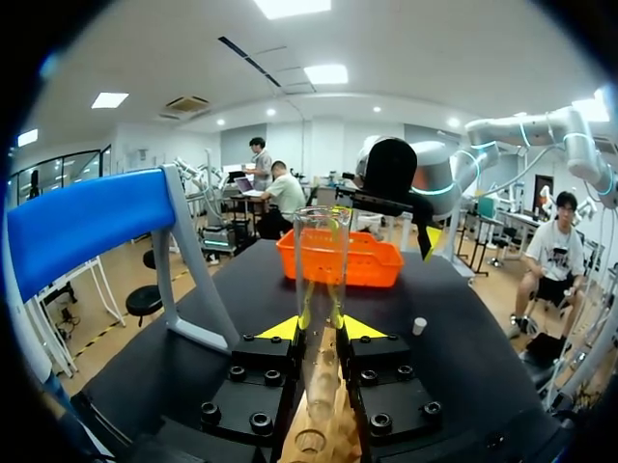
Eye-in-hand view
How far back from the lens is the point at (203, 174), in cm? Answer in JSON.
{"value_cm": 229.0}
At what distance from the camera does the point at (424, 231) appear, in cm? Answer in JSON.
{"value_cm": 21.4}
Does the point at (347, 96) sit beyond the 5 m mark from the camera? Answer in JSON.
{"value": false}
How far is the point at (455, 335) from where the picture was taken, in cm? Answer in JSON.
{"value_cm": 28.8}
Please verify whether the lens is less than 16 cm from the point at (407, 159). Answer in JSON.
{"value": false}
